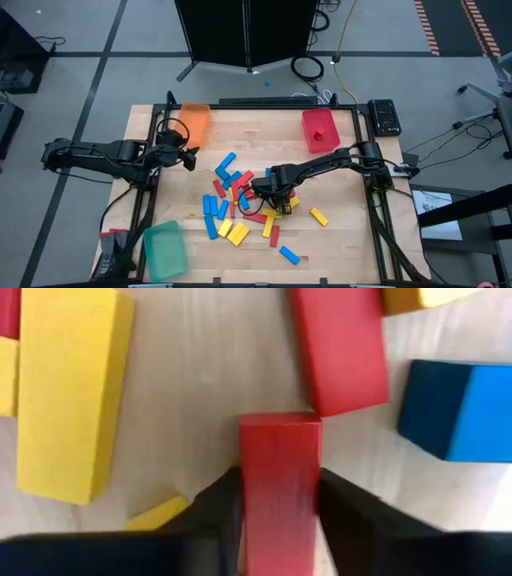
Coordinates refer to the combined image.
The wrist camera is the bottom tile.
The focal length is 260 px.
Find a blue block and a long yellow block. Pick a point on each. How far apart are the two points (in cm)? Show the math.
Blue block: pixel (463, 408), depth ≈ 6.8 cm
Long yellow block: pixel (69, 392), depth ≈ 7.5 cm
Offset across the image ≈ 11.0 cm
Depth offset = 7.5 - 6.8 = 0.7 cm
Straight-line distance = sqrt(offset across the image^2 + depth offset^2) = sqrt(11.0^2 + 0.7^2) = 11.0 cm
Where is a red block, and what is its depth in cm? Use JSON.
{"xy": [279, 480], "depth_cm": 8.9}
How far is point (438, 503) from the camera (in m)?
0.113
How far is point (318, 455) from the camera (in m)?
0.087
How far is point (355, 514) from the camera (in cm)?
7.0
